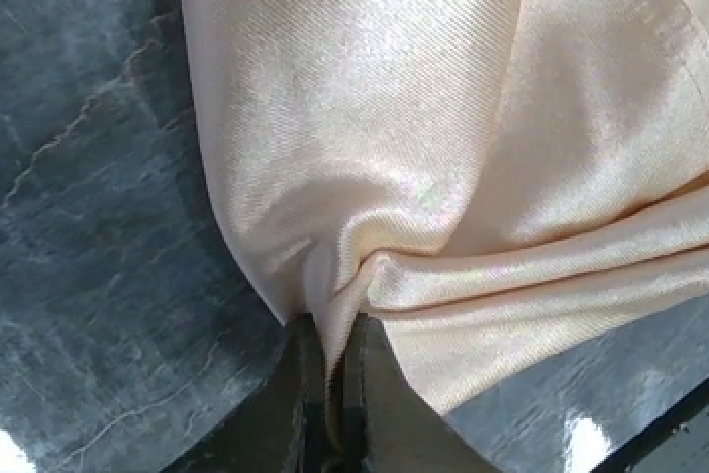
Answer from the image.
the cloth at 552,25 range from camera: 15.5 centimeters
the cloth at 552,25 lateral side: Right
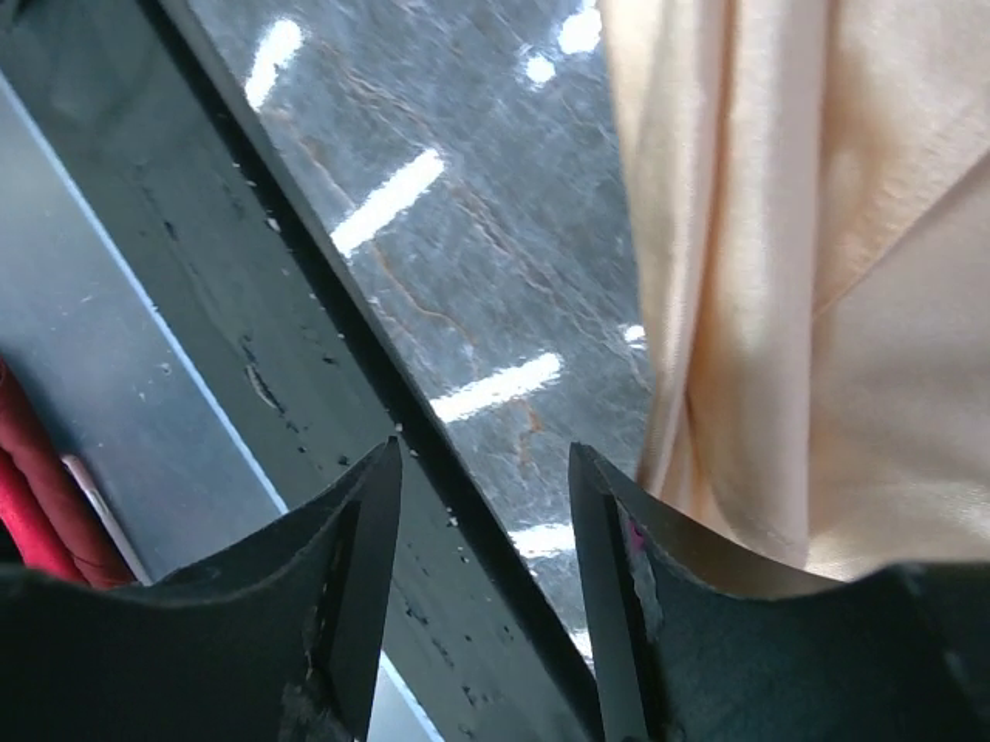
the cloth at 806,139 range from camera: 11.3 centimeters
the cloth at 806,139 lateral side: Right
